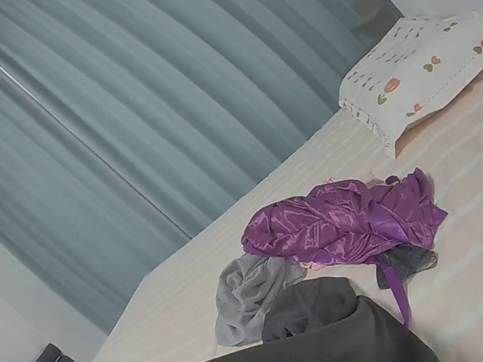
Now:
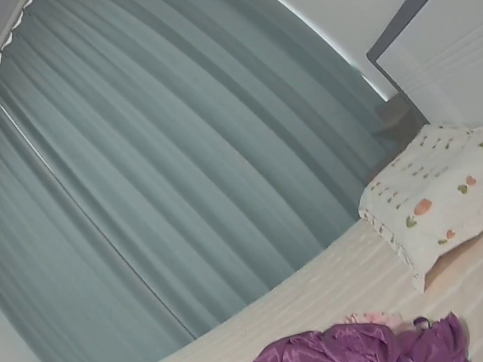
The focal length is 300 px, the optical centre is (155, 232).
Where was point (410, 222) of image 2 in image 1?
[381, 100]
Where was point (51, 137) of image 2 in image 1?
[27, 63]
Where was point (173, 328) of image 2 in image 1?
[170, 231]
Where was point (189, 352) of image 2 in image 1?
[185, 254]
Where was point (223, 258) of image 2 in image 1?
[212, 159]
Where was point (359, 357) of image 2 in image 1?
[337, 207]
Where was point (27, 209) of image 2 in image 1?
[14, 140]
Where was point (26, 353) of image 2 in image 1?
[34, 280]
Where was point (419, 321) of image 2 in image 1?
[390, 180]
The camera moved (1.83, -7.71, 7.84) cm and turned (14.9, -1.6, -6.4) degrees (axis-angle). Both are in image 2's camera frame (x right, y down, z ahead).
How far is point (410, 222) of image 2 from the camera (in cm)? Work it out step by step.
Match in image 1: (381, 100)
Lens distortion: too large to triangulate
Depth ≈ 54.6 cm
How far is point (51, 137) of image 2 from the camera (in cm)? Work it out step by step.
Match in image 1: (27, 63)
Lens distortion: too large to triangulate
Depth ≈ 198.2 cm
